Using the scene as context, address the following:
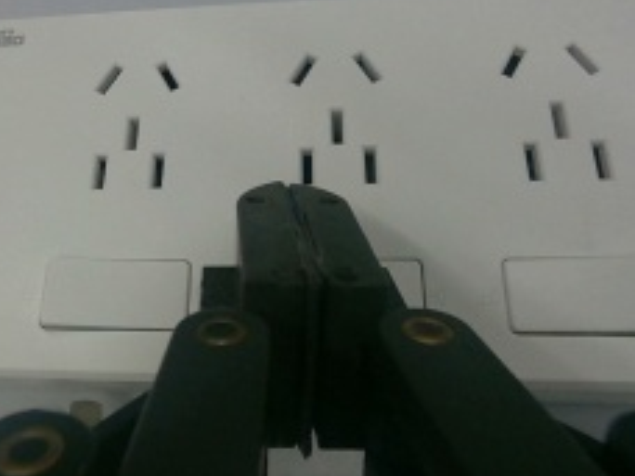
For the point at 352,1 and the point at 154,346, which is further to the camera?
the point at 352,1

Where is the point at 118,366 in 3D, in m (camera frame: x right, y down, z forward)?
(-0.038, 0.024, 0.112)

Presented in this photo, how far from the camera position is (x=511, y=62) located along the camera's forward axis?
5.21 inches

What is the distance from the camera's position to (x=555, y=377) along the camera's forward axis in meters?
0.112

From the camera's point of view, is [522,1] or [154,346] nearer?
[154,346]

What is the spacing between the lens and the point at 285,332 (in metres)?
0.078

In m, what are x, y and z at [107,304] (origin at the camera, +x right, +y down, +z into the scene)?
(-0.041, 0.013, 0.115)

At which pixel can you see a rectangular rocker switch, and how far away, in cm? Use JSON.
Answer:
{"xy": [115, 293], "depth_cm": 11.5}

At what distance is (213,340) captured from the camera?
71 mm

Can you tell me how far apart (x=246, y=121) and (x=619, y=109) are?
7.5 centimetres

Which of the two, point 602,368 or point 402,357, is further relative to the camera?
point 602,368

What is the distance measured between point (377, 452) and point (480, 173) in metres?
0.066

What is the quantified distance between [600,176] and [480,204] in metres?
0.025

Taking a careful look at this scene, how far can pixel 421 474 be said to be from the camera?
0.213 ft

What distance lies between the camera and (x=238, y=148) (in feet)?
0.411

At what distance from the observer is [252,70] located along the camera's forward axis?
0.431ft

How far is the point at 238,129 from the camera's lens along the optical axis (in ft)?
0.417

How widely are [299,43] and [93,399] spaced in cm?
8.6
